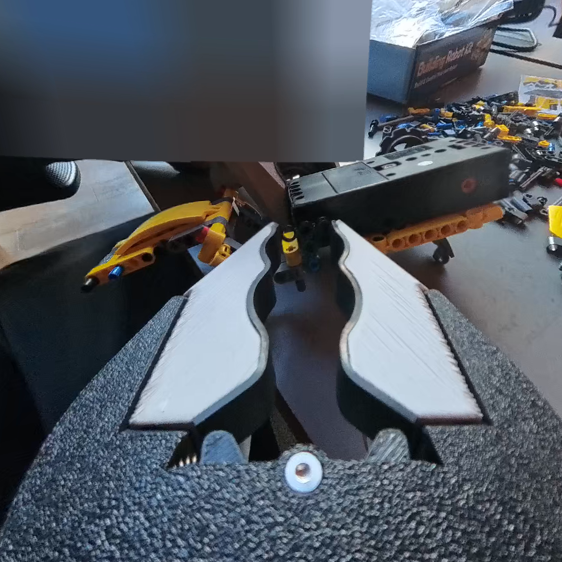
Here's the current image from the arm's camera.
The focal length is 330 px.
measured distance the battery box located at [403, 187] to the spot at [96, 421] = 14.0 centimetres.
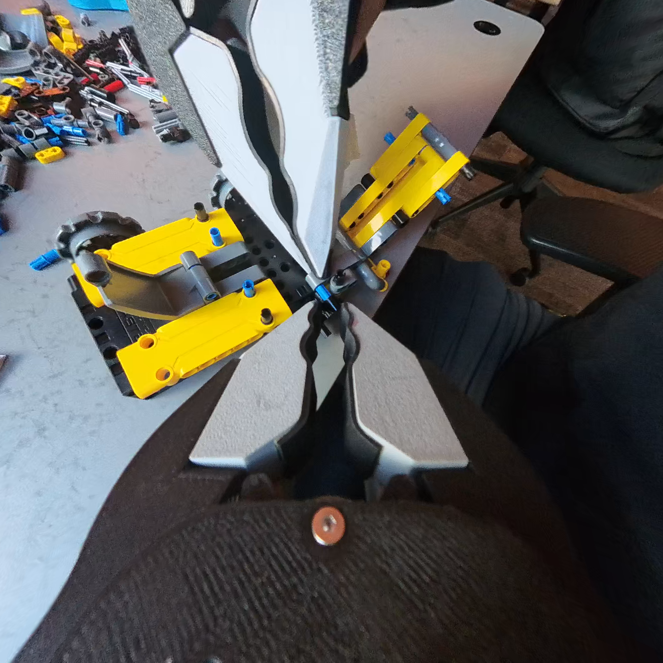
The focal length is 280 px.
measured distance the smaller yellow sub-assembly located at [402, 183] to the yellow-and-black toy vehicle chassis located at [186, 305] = 12.3 centimetres.
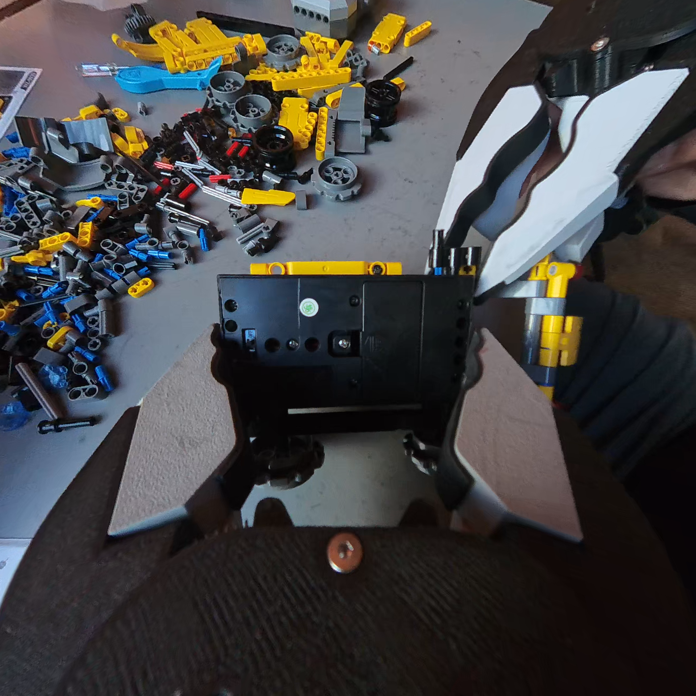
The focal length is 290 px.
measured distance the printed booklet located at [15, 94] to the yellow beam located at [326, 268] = 36.0 centimetres.
